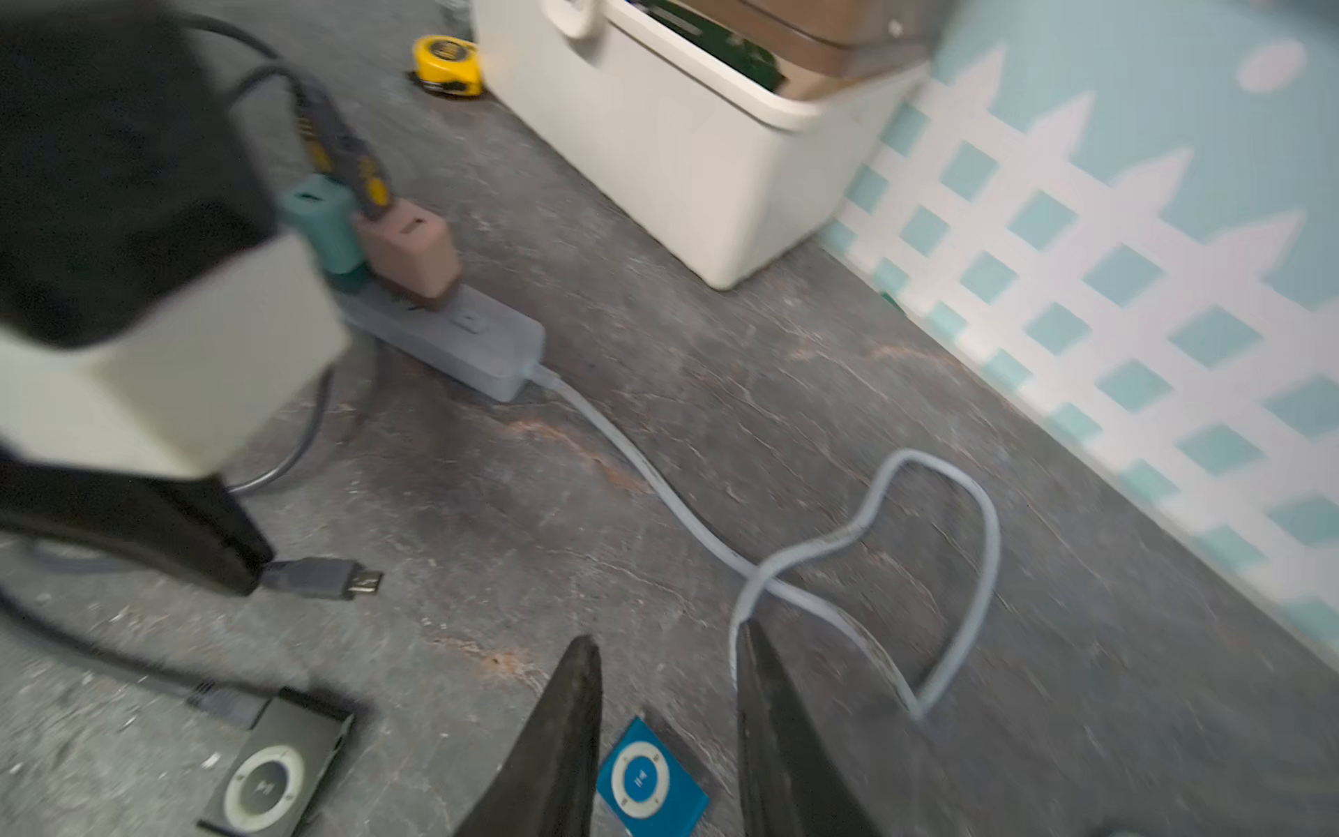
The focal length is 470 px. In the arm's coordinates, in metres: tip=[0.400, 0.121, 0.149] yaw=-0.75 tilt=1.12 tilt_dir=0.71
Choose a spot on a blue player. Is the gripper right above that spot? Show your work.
Blue player: pixel (649, 787)
Going straight down, the gripper lands at: (593, 729)
Error right in the picture: about 0.023 m
Error up in the picture: about -0.018 m
Picture right, in the arm's axes = (cos(yaw), sin(yaw)) = (cos(-0.75), sin(-0.75)) = (0.732, -0.682)
Picture up, in the arm's axes = (-sin(yaw), cos(yaw)) = (0.682, 0.732)
Move = error right * picture right + error up * picture up = 0.023 * (0.732, -0.682) + (-0.018) * (0.682, 0.732) = (0.005, -0.029) m
Goal = tip + move = (0.400, 0.121) + (0.005, -0.029) = (0.405, 0.092) m
Distance to move = sqrt(0.005^2 + (-0.029)^2) = 0.029 m
Lined up (within 0.02 m)? 0.029 >= 0.02, so no
